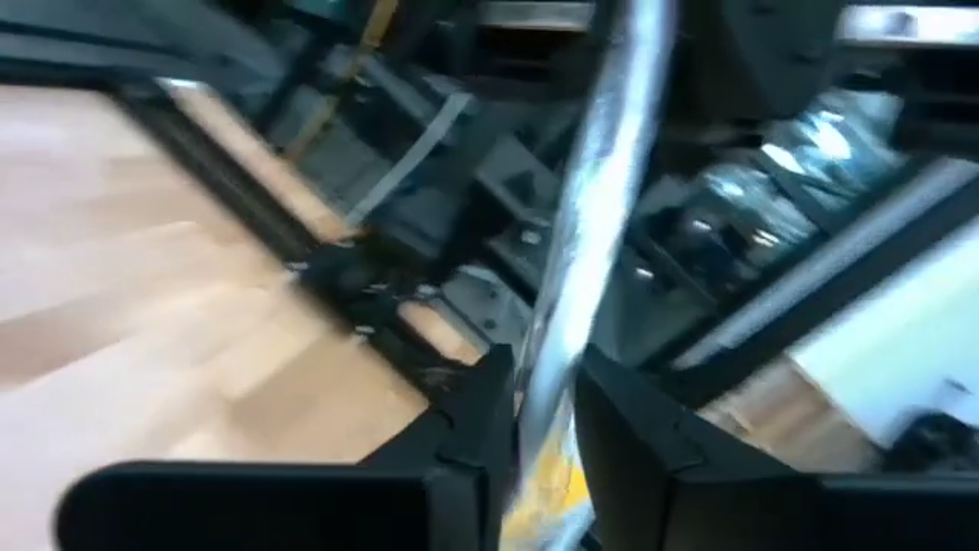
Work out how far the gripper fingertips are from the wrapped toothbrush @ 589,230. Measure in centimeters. 3.2
